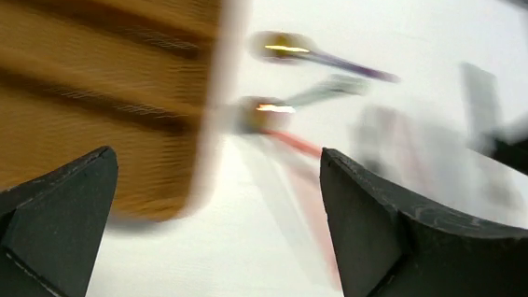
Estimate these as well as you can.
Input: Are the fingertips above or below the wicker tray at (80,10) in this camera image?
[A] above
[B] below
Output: [B] below
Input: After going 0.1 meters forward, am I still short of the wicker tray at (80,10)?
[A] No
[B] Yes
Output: [B] Yes
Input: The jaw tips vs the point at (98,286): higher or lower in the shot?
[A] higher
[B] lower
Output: [A] higher
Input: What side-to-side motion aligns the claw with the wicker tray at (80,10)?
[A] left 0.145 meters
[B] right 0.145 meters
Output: [A] left 0.145 meters
